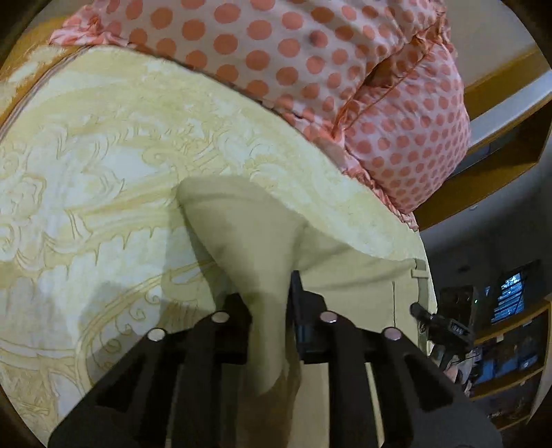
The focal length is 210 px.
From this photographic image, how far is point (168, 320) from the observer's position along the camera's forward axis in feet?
0.311

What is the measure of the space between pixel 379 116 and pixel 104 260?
1.510 ft

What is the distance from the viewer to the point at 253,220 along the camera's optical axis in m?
0.131

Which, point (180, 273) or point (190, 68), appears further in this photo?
point (190, 68)

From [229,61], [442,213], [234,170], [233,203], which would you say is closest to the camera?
[233,203]

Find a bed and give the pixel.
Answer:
(86,155)

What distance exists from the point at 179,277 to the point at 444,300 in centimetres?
42.9

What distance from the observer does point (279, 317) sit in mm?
93

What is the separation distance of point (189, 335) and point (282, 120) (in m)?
0.283

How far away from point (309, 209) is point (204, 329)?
0.572 feet

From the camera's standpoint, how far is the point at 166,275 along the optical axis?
10.4 cm

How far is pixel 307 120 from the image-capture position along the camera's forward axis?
289mm

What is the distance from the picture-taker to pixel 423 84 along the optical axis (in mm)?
277

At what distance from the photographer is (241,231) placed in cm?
11.8

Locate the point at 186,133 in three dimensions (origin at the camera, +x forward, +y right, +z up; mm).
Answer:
(153, -73, 76)

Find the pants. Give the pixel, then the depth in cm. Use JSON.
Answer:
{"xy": [242, 234], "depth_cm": 11.6}

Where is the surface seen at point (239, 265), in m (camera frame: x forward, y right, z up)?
(0.105, -0.018, -0.020)

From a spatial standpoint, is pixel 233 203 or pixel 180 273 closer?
pixel 180 273

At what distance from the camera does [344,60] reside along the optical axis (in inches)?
8.96
